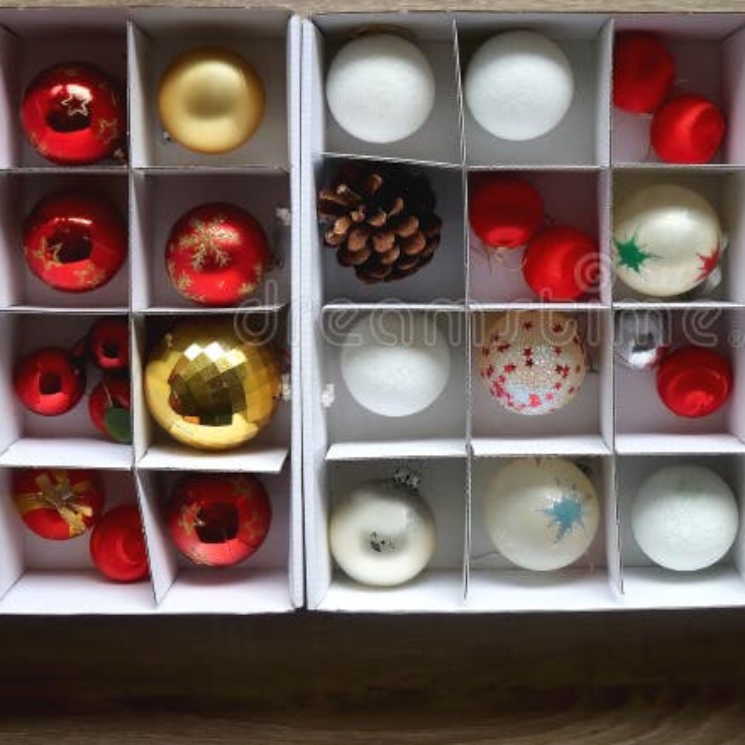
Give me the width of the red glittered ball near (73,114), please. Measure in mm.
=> 61 mm
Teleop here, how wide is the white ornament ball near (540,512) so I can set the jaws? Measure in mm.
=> 66 mm
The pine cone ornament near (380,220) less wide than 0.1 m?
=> Yes
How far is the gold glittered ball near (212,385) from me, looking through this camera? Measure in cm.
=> 57.2 cm
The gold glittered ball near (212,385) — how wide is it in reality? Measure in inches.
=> 3.0 in
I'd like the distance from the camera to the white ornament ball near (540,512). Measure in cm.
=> 59.5 cm
